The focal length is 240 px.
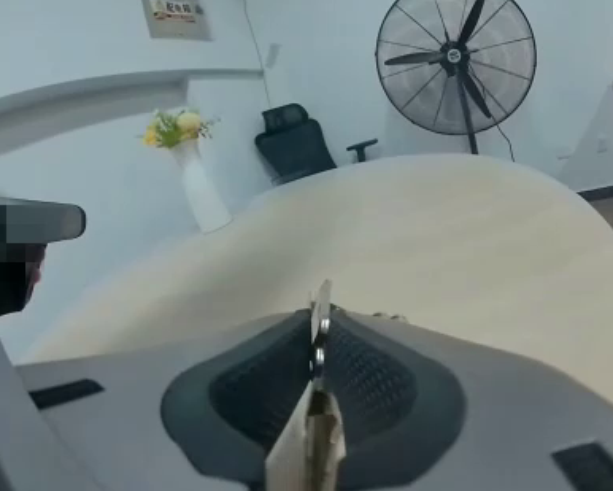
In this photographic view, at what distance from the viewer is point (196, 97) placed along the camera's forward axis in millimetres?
1160

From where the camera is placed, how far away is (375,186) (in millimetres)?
484

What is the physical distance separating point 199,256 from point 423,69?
129.2cm

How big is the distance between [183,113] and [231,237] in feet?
1.121

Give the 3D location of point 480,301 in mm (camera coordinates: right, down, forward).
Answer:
(127, 47, 156)

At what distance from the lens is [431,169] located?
46.1 cm

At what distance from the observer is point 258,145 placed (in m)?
1.494

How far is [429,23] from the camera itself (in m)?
0.733

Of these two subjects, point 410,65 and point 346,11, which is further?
point 346,11

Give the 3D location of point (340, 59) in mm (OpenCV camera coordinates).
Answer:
(231, -1263, 1307)

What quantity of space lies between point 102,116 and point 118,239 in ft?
1.971

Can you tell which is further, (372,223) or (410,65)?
(410,65)

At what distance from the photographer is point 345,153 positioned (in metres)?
1.701

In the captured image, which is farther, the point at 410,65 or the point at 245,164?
the point at 245,164

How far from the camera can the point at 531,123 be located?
96.8 centimetres

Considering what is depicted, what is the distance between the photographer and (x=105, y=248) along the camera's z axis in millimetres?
937

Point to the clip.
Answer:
(319, 326)

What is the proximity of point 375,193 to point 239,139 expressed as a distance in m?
1.289

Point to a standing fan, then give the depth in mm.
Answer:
[454, 54], 744 mm
